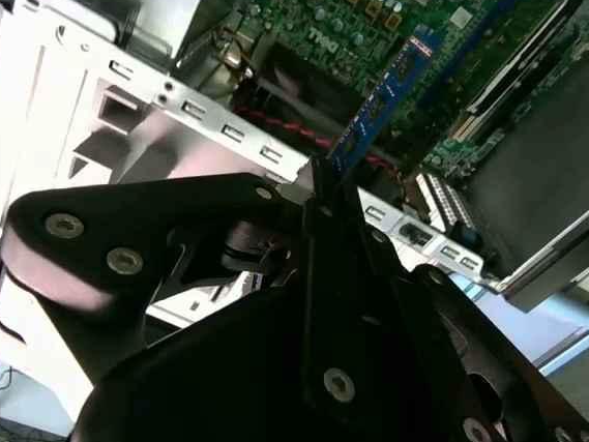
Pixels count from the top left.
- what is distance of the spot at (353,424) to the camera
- Around 6.3 centimetres
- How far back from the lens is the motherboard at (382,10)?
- Around 30.9 centimetres
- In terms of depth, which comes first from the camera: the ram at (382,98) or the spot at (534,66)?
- The ram at (382,98)
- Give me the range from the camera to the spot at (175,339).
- Around 7.0 centimetres
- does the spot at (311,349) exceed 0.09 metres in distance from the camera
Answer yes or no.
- No
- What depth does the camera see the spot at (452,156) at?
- Around 37.4 centimetres
